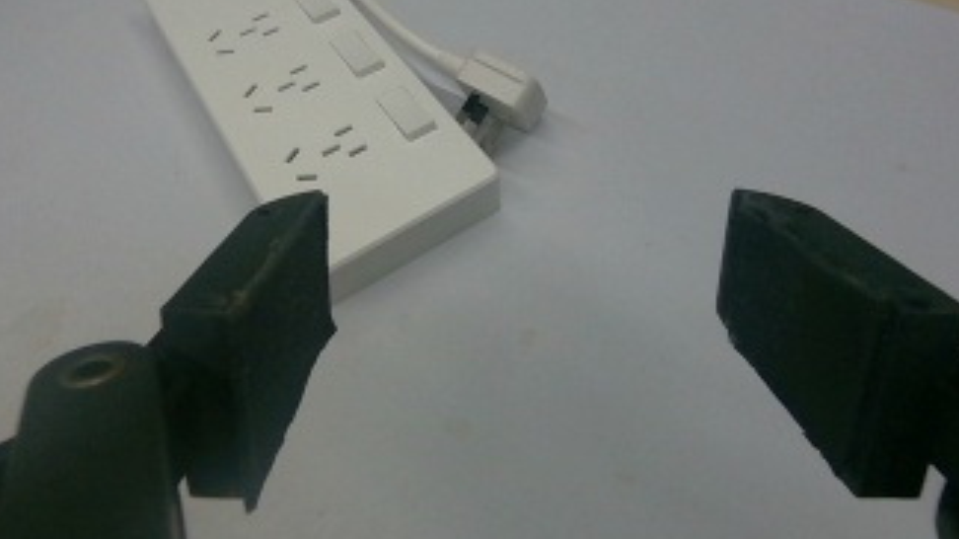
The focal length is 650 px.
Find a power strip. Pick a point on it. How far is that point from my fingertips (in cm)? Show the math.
Where the fingertips would meet: at (517, 232), depth ≈ 11.2 cm
Power strip: at (335, 125), depth ≈ 27.3 cm
Forward = object depth - fingertip depth = 27.3 - 11.2 = 16.1 cm
Right of the fingertips ≈ -6.4 cm
Down from the fingertips ≈ -3.6 cm
Straight-line distance = √(forward² + right² + down²) = √(16.1² + (-6.4)² + (-3.6)²) = 17.7 cm
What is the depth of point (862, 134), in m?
0.299
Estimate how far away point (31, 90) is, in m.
0.325
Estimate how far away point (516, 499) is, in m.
0.212
